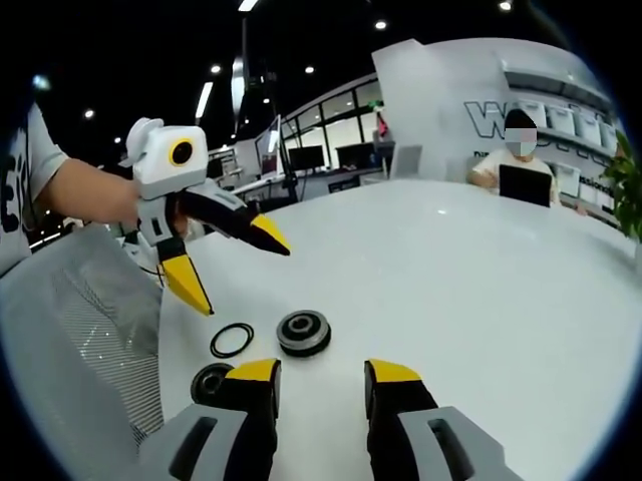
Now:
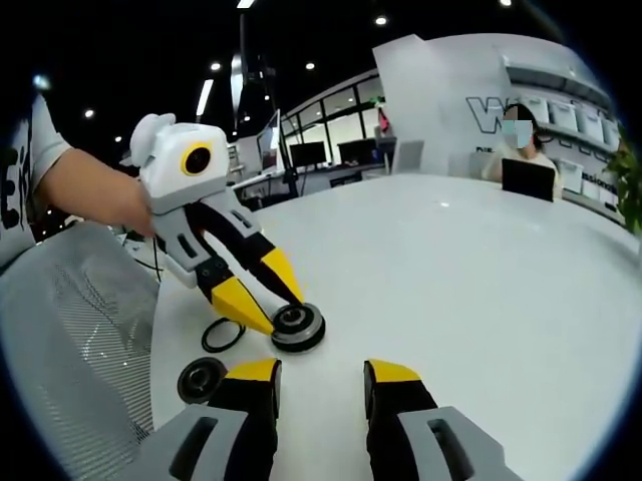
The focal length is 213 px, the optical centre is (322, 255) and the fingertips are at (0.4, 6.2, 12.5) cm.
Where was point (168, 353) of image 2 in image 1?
[176, 357]
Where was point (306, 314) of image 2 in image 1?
[313, 321]
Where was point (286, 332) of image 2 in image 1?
[294, 338]
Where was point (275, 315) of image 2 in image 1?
[283, 321]
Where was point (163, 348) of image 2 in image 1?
[170, 352]
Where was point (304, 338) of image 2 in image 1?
[311, 344]
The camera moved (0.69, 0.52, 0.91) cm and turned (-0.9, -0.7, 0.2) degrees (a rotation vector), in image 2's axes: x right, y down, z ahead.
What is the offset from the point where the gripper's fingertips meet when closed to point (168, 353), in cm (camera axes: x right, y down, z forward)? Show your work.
In image 1: (176, 357)
Lens distortion: too large to triangulate
Estimated depth ~ 14.8 cm
Right of the camera ~ -14.8 cm
Down from the camera ~ 9.4 cm
Offset = (right, down, depth) - fingertips = (-14.8, 9.4, 14.8) - (0.4, 6.2, 12.5) = (-15.2, 3.2, 2.3) cm
Between the fingers? no
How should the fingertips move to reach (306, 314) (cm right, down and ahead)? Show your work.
In image 1: (313, 321)
Lens distortion: small
Without the rotation = (313, 321) rotated by (0.9, 0.7, -0.2) degrees = (316, 317)
Parallax in x = 316 - 306 = 10 px
Pixels from centre = 316 - 322 = -6 px
Depth = (focal length * move right - pixels from centre * move ahead) / parallax = (213 * 0.69 - (-6) * 0.91) / 10 = (146.97 - (-5.46)) / 10 = 152.43 / 10 = 15.2 cm
Right of the camera = (x - centre x) * depth / focal length = (306 - 322) * 15.2 / 213 = -1.1 cm
Down from the camera = (y - centre y) * depth / focal length = (314 - 255) * 15.2 / 213 = 4.2 cm
Offset = (right, down, depth) - fingertips = (-1.1, 4.2, 15.2) - (0.4, 6.2, 12.5) = (-1.5, -2.0, 2.7) cm
Between the fingers? no
